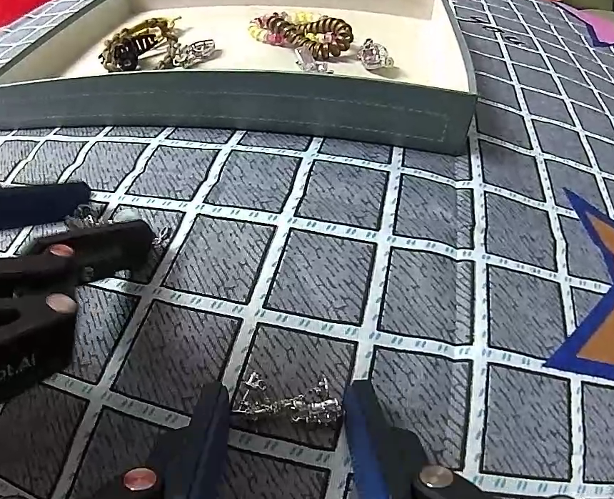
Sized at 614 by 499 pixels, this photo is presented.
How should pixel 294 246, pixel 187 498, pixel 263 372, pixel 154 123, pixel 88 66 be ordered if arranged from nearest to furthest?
1. pixel 187 498
2. pixel 263 372
3. pixel 294 246
4. pixel 154 123
5. pixel 88 66

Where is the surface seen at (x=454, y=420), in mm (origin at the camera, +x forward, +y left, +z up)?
(122, -46, -51)

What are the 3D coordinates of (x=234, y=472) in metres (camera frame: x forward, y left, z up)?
(0.112, 0.020, -0.062)

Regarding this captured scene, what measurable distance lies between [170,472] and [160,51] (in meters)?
0.290

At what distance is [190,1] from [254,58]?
15.5cm

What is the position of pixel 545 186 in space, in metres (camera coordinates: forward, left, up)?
(0.195, -0.118, 0.033)

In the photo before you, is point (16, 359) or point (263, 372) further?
point (263, 372)

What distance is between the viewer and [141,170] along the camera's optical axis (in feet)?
0.650

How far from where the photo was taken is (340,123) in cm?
20.3

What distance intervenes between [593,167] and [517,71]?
0.112 metres

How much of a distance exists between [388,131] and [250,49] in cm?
13.2

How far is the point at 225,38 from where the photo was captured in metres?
0.291

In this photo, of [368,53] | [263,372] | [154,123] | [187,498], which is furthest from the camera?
[368,53]

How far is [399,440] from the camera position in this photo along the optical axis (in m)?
0.086

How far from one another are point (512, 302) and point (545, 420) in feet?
0.149

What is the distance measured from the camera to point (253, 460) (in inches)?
4.49

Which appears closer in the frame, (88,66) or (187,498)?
(187,498)

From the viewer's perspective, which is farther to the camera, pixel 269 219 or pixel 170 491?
pixel 269 219

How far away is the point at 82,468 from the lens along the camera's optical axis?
0.355ft

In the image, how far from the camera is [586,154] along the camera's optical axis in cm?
21.7

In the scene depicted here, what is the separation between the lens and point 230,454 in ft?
0.378

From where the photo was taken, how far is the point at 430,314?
0.482 ft

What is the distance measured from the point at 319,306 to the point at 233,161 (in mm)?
84
